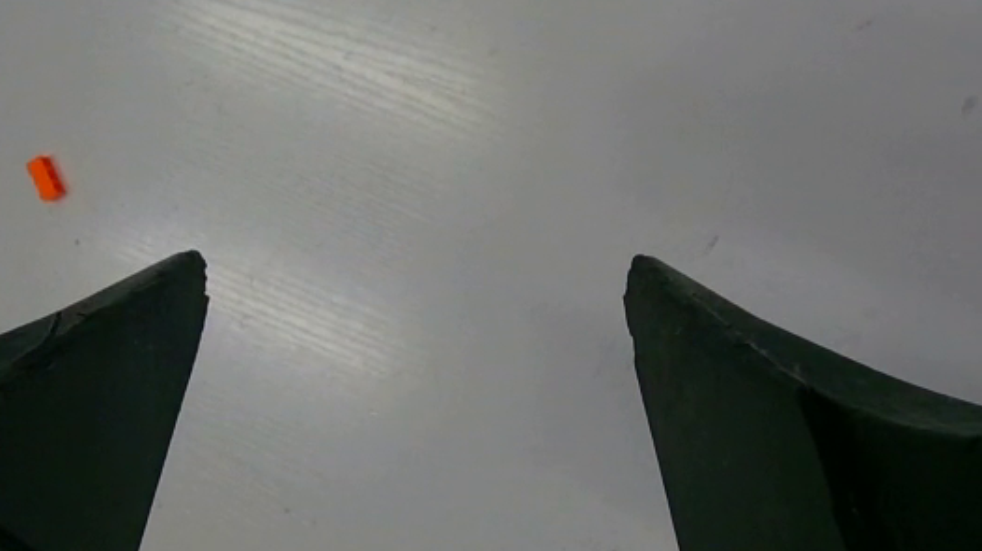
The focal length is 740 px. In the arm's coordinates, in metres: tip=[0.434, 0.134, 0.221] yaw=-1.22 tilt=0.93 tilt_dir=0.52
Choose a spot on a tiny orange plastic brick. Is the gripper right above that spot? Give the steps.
Tiny orange plastic brick: at (43, 174)
Going straight down, the gripper lands at: (529, 235)
Offset right in the image ≈ -0.265 m
Offset up in the image ≈ 0.031 m
Image right, in the arm's axes = (cos(yaw), sin(yaw)) = (cos(-1.22), sin(-1.22)) = (0.344, -0.939)
Image up, in the arm's axes = (-sin(yaw), cos(yaw)) = (0.939, 0.344)
Move = offset right × image right + offset up × image up = -0.265 × (0.344, -0.939) + 0.031 × (0.939, 0.344) = (-0.062, 0.259) m
Target = tip + move = (0.434, 0.134) + (-0.062, 0.259) = (0.372, 0.393) m
Length of the move = √((-0.062)² + 0.259²) = 0.266 m
Lined up (within 0.02 m)? 0.266 ≥ 0.02, so no
